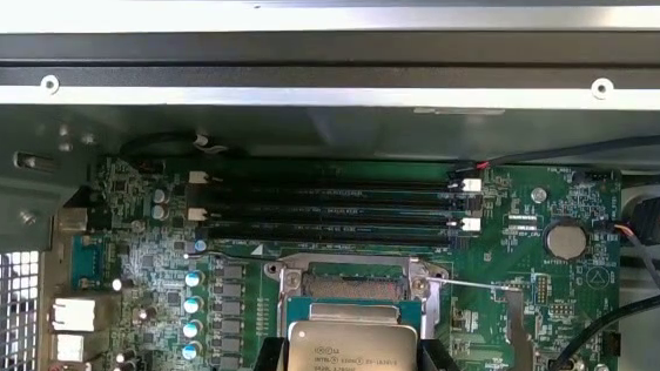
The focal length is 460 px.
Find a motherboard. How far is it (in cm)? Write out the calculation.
Position in the image: (214, 247)
Edge pixels: (71, 279), (618, 282)
Apparent size = sqrt((618 - 71)**2 + (282 - 279)**2) = 547 px
Physical size ~ 30.7 cm
Depth = focal length * physical size / apparent size = 460 * 30.7 / 547 = 25.8 cm
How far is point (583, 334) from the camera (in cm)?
22.8
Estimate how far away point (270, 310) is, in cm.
26.5
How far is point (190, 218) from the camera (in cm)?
25.3
